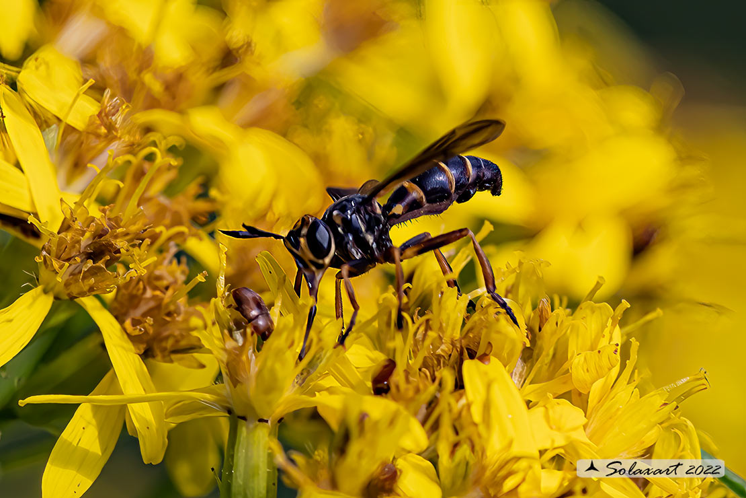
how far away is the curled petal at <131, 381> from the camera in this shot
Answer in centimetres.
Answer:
Roughly 5.8 centimetres.
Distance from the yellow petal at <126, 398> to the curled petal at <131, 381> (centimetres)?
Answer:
Roughly 0.4 centimetres in a straight line.
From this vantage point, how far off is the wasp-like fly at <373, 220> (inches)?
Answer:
About 2.5 inches from the camera.
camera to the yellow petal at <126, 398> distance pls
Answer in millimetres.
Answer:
Its depth is about 54 millimetres.
